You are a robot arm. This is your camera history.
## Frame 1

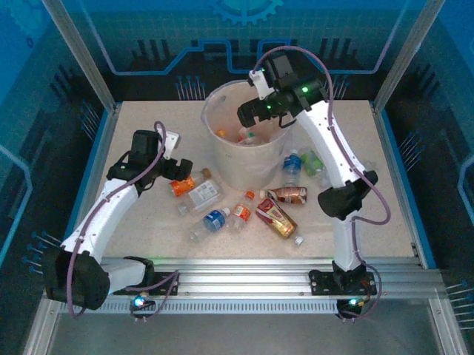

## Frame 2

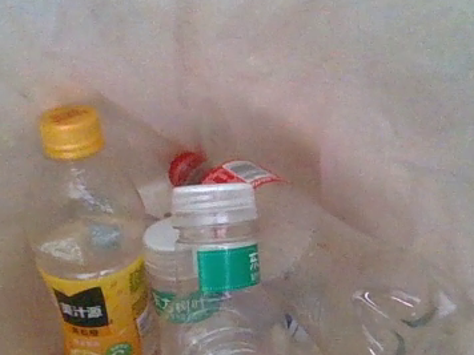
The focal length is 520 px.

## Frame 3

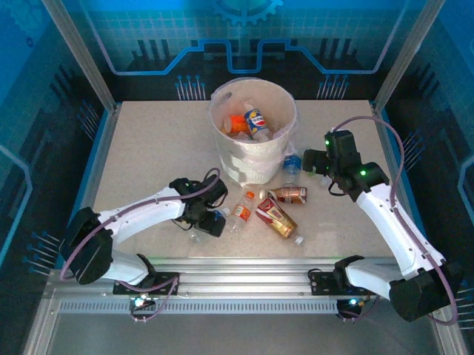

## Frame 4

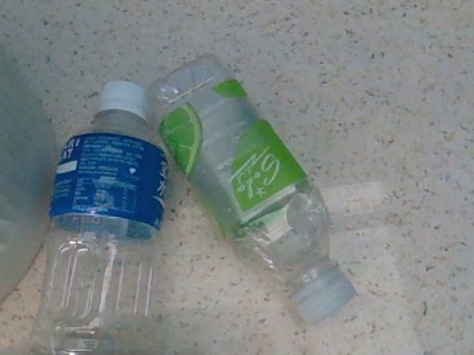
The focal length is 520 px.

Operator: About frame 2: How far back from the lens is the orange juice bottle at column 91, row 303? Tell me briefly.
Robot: It's about 27.9 cm away.
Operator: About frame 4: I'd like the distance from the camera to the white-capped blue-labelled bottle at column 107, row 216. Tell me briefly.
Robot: About 27.0 cm from the camera.
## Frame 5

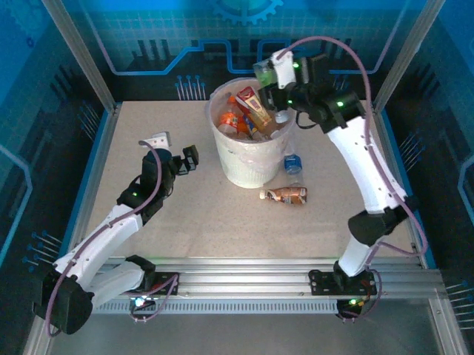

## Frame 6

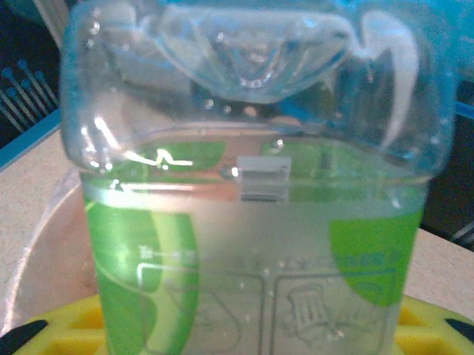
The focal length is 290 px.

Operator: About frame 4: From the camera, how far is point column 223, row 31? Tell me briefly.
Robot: That's 37.3 cm.
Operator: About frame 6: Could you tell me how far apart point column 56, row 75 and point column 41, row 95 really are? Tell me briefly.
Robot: 6.2 cm
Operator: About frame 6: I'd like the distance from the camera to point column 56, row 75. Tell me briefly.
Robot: Point column 56, row 75 sits about 72.2 cm away.
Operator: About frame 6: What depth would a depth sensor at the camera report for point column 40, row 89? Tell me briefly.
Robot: Approximately 70.3 cm.
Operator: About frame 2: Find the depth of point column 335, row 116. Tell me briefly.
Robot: It's roughly 24.9 cm from the lens.
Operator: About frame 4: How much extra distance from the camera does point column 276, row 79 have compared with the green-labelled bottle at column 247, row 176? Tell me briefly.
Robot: Just about 8.4 cm.
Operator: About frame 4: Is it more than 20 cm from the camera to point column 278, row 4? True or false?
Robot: true
